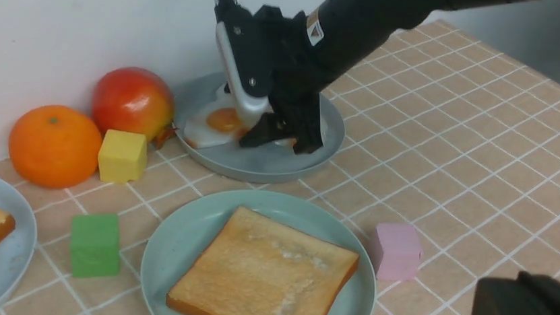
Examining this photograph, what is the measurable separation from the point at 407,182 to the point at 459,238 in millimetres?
84

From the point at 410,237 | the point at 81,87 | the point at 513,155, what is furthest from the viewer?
the point at 513,155

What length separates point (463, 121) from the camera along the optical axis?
73.9 cm

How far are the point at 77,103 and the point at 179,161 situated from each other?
0.114m

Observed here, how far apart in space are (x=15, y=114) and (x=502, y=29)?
0.837 meters

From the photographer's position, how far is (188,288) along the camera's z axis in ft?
1.516

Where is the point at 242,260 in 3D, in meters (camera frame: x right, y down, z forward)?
(-0.031, 0.084, 0.491)

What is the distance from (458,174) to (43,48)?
43.3cm

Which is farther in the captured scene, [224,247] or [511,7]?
[511,7]

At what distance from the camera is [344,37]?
485mm

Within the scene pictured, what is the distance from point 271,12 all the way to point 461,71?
1.316 ft

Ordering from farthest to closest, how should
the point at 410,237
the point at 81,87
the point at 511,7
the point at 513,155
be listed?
1. the point at 511,7
2. the point at 513,155
3. the point at 81,87
4. the point at 410,237

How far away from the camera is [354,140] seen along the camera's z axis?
0.678m

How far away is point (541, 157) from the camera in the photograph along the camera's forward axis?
702mm

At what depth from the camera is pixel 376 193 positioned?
0.610 metres

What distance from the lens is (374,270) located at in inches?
19.82

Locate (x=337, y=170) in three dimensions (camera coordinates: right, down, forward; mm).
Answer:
(59, 14, 631)

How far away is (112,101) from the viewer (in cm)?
57.0

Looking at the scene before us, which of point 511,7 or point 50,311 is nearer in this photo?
point 50,311

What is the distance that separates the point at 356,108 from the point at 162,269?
33.9 cm

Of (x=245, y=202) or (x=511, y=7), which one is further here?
(x=511, y=7)

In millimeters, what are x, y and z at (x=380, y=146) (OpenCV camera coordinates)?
(111, -12, 675)

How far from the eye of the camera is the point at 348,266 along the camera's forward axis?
0.498 meters
